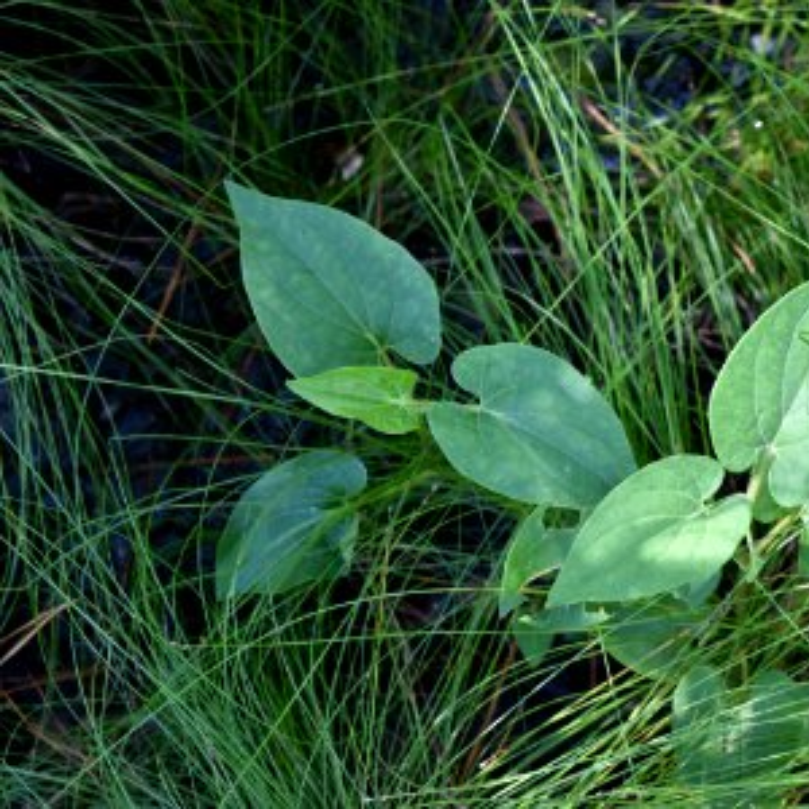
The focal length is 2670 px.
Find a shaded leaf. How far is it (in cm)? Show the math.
Location: (333, 287)
Endpoints: (227, 192), (435, 357)
Span in the image = sqrt((435 - 227)^2 + (357 - 192)^2) = 265 px
True span: about 9.9 cm
Depth = focal length * true span / span in the image = 2670 * 9.9 / 265 = 99.7 cm
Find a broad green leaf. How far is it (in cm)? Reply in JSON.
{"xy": [804, 386], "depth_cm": 95.0}
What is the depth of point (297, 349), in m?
0.99
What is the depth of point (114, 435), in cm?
112.1
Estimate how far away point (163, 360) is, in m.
1.16
